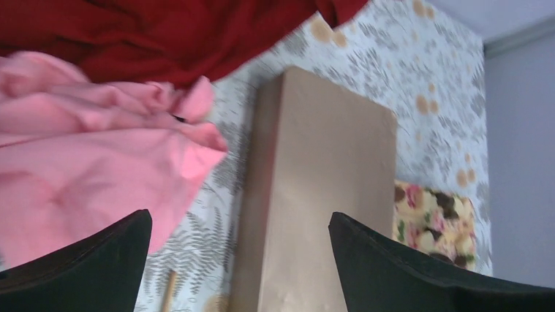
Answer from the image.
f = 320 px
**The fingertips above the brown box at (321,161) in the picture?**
No.

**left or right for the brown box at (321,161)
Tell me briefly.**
Right for the brown box.

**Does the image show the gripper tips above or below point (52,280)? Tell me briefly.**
In the image, the gripper tips are above point (52,280).

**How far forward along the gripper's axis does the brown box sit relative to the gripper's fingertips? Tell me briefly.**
7 inches forward.

